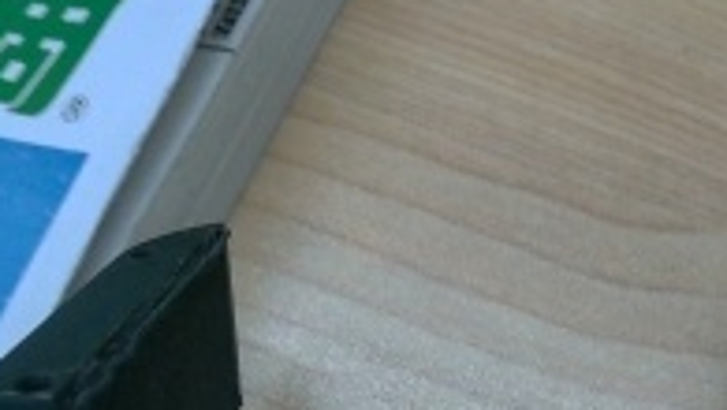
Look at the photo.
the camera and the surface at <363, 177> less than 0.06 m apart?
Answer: no
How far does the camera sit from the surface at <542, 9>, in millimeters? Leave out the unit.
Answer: 140
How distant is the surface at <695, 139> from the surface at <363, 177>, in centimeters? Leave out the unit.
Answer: 5.3
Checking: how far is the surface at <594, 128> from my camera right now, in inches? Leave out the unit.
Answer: 5.0
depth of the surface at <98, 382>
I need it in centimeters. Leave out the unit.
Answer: 6.6
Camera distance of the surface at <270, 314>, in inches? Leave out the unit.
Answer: 4.6
